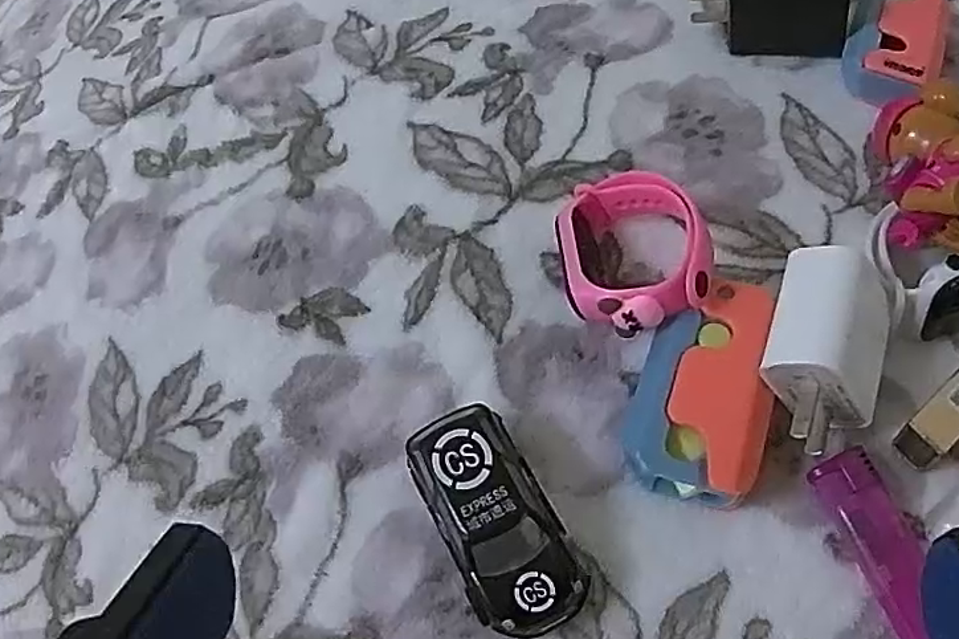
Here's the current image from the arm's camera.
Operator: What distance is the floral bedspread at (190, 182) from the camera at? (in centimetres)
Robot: approximately 33.4 cm
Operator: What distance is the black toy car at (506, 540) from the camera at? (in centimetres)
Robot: approximately 22.4 cm
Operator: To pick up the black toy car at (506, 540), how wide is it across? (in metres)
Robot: approximately 0.031 m
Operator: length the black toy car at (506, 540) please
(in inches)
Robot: approximately 2.8 in
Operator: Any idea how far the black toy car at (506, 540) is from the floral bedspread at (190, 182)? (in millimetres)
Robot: approximately 223 mm
